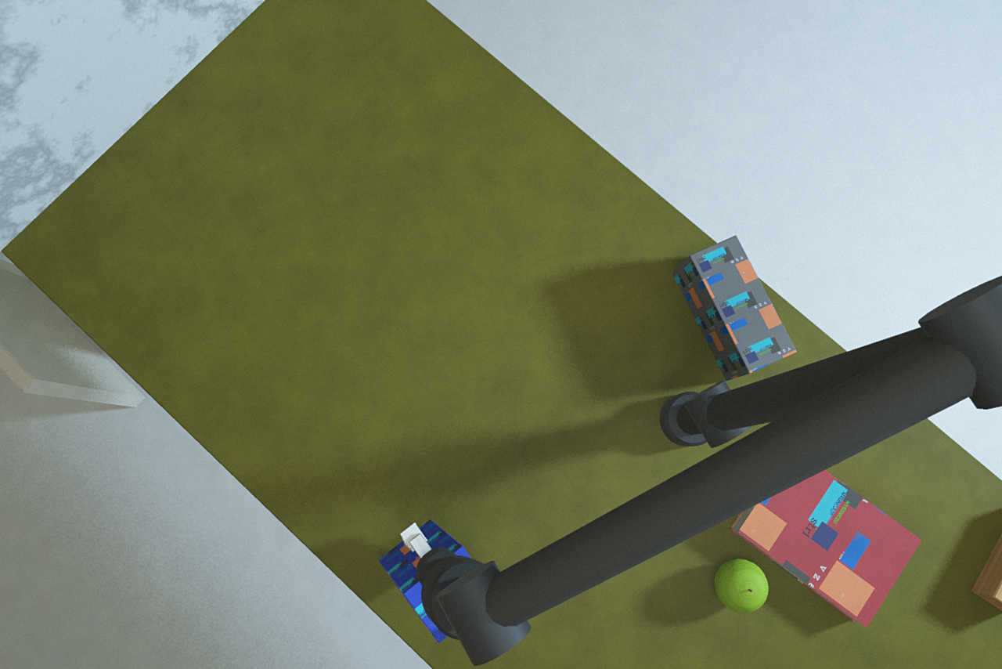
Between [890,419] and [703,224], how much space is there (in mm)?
1546

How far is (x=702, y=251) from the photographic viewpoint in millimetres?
881

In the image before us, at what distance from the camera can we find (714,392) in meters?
0.777

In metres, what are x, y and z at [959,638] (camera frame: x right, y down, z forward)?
(0.571, 0.379, 0.893)

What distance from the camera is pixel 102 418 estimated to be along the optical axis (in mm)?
1789

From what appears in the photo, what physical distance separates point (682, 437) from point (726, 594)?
0.624ft

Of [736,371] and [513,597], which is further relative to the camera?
[736,371]

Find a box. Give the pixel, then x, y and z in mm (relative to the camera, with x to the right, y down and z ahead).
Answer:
(733, 309), at (281, -31, 869)

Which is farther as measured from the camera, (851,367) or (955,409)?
(955,409)

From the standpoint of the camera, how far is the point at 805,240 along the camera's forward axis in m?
1.878

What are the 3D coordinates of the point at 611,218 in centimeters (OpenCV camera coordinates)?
(15.1, -15.9, 98.0)

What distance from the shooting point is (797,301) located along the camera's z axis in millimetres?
1850

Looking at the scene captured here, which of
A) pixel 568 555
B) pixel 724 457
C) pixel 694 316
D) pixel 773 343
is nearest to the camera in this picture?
pixel 724 457

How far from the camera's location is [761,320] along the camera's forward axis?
867 millimetres

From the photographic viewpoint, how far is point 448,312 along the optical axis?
3.140 ft

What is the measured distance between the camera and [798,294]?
72.98 inches

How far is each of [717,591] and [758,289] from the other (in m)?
0.370

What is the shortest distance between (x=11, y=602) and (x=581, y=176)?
5.593 feet
